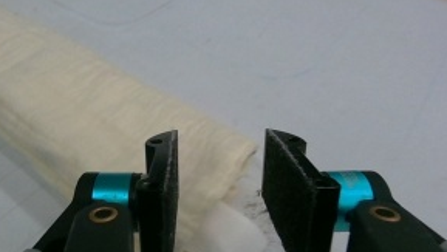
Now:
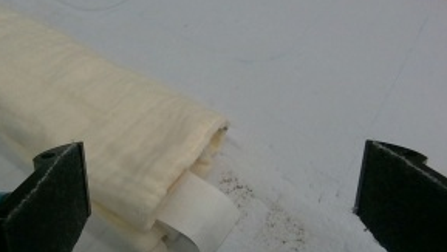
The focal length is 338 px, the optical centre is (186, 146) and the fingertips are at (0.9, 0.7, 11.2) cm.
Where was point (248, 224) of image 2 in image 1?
out of view
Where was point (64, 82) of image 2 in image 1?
[96, 105]
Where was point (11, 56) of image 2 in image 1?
[44, 75]
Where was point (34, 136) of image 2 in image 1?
[66, 160]
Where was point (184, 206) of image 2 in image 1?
[212, 236]
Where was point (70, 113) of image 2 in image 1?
[102, 140]
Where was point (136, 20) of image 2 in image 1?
[159, 35]
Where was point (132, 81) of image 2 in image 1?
[160, 103]
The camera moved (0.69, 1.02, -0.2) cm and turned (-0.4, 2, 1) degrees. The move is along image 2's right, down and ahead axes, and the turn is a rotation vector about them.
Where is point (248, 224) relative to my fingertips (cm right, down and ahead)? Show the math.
In image 1: out of view, so can't triangulate
Estimated depth ~ 15.5 cm
Right of the camera = (x - centre x) * depth / focal length = (248 - 186) * 15.5 / 338 = 2.8 cm
Down from the camera = (y - centre y) * depth / focal length = (224 - 146) * 15.5 / 338 = 3.6 cm
From the fingertips = (right, down, depth) - fingertips = (2.8, 3.6, 15.5) - (0.9, 0.7, 11.2) = (1.9, 2.9, 4.3) cm
If I closed now, would that point be between the fingertips? no
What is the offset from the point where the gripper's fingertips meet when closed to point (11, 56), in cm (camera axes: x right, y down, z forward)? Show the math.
In image 1: (44, 75)
Lens distortion: small
Without the rotation = (44, 75) rotated by (0.4, -2, -1) degrees = (28, 74)
Shift in y = 74 - 56 = 18 px
Pixels from centre = 74 - 146 = -72 px
Depth = (focal length * move down - pixels from centre * move ahead) / shift = (338 * 1.02 - (-72) * (-0.2)) / 18 = (344.76 - 14.4) / 18 = 330.36 / 18 = 18.4 cm
Right of the camera = (x - centre x) * depth / focal length = (11 - 186) * 18.4 / 338 = -9.5 cm
Down from the camera = (y - centre y) * depth / focal length = (56 - 146) * 18.4 / 338 = -4.9 cm
From the fingertips = (right, down, depth) - fingertips = (-9.5, -4.9, 18.4) - (0.9, 0.7, 11.2) = (-10.4, -5.6, 7.2) cm
If I closed now, would that point be between the fingertips? no
